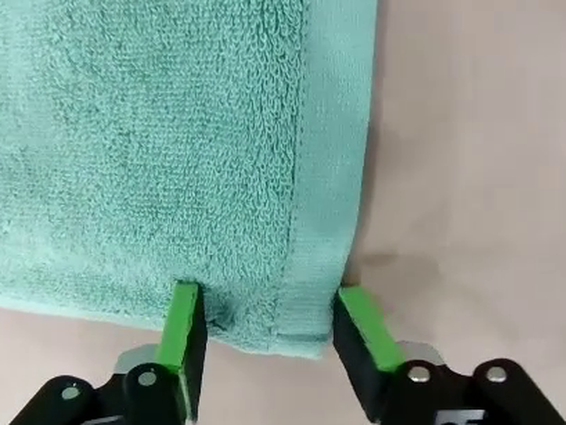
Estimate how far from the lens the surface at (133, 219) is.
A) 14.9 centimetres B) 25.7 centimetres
A)
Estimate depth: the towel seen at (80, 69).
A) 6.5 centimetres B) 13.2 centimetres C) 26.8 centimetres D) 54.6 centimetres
B)
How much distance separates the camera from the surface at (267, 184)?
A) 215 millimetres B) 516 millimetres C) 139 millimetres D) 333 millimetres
C)
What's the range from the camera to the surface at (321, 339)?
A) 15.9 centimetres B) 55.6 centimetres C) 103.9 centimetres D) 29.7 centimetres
A)
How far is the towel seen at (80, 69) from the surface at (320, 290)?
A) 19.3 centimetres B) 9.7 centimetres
B)
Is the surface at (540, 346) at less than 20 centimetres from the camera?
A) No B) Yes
B)
